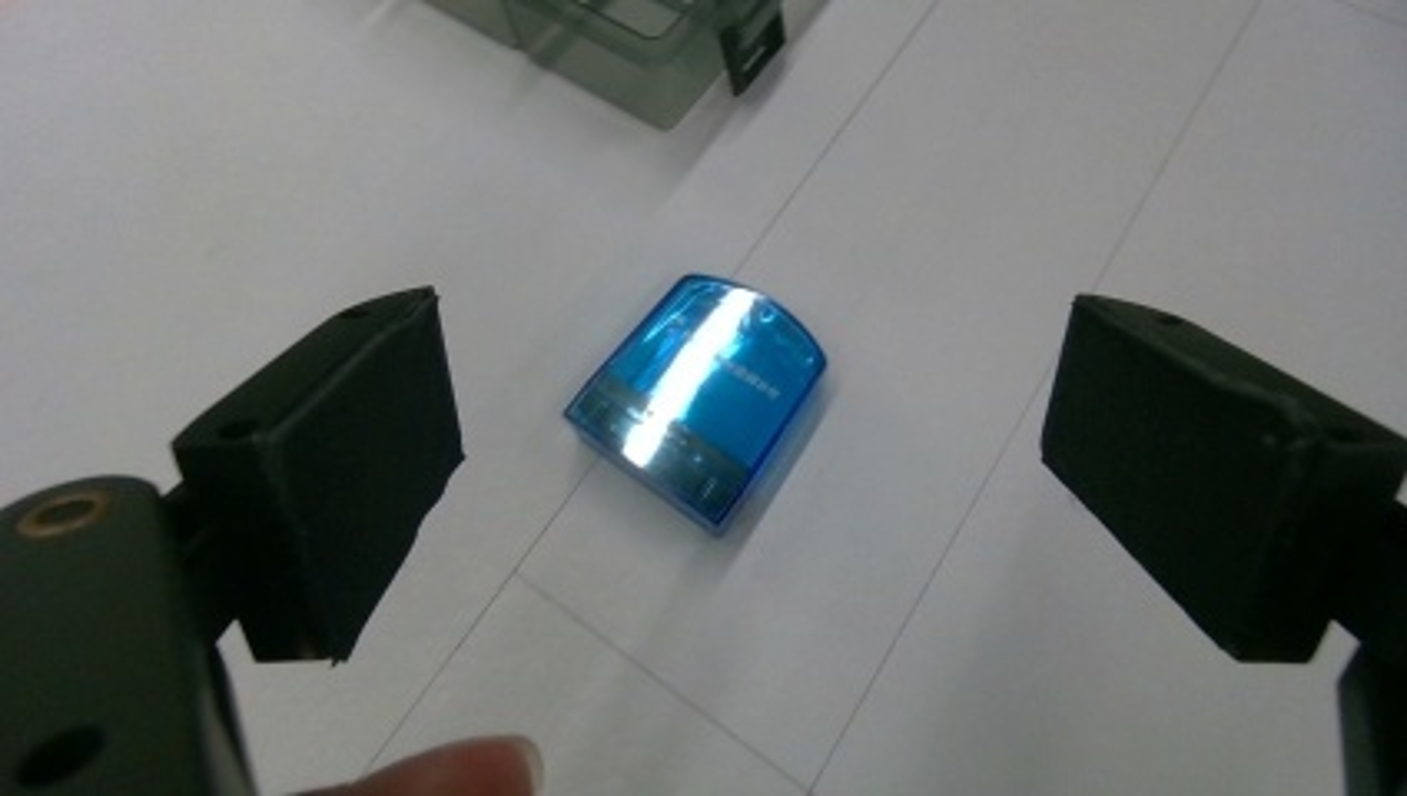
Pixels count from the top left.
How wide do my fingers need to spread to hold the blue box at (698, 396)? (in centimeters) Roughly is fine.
roughly 5 cm
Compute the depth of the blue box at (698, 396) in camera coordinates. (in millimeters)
roughly 188 mm
